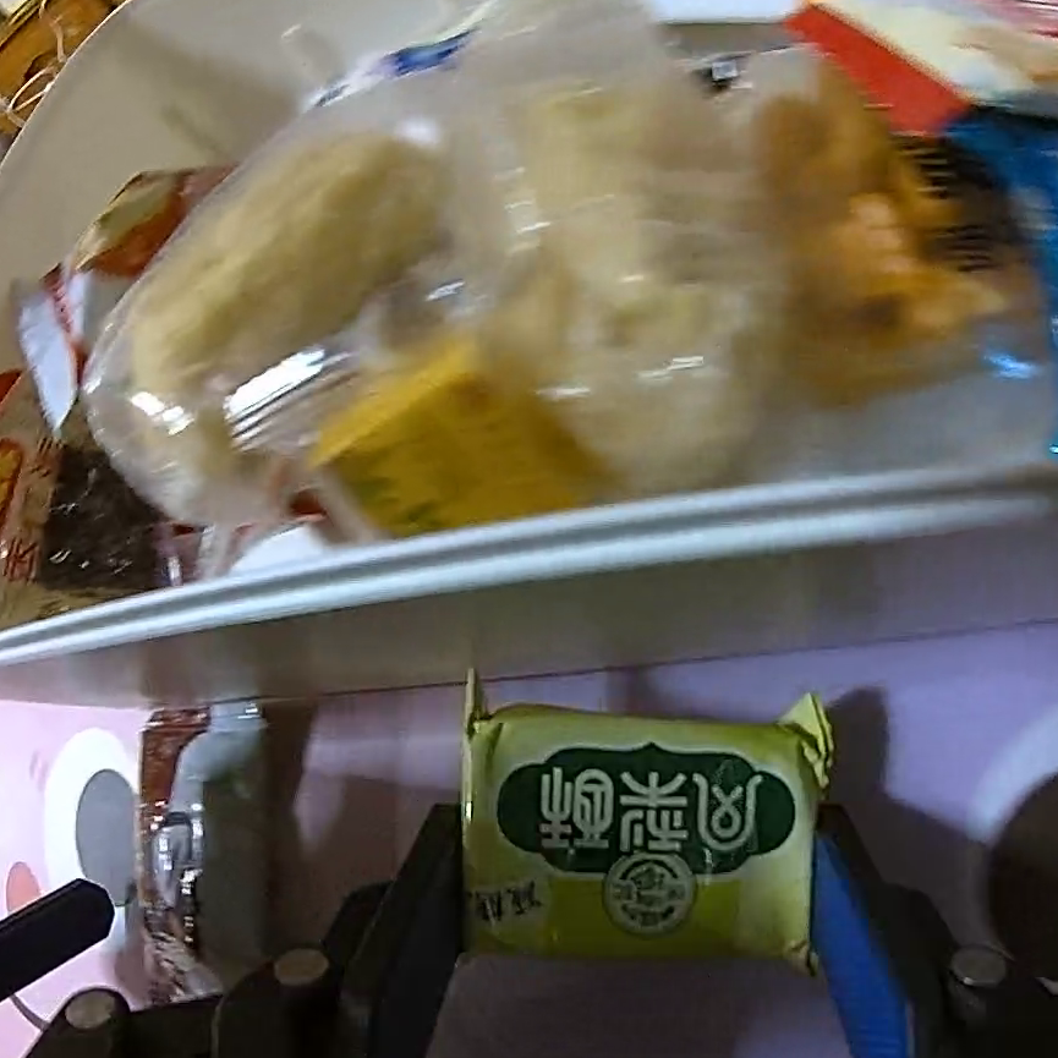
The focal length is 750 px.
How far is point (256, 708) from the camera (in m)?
0.15
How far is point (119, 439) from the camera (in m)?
0.10
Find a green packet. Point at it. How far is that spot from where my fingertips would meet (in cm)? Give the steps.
Where the fingertips would meet: pixel (642, 832), depth: about 12.9 cm
Green packet: pixel (609, 834), depth: about 10.4 cm
Ahead = object depth - fingertip depth = 10.4 - 12.9 = -2.5 cm
Right of the fingertips: about -0.5 cm
Down from the fingertips: about -0.7 cm
Total distance = sqrt(ahead^2 + right^2 + down^2) = sqrt((-2.5)^2 + (-0.5)^2 + (-0.7)^2) = 2.6 cm
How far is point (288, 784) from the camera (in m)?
0.15
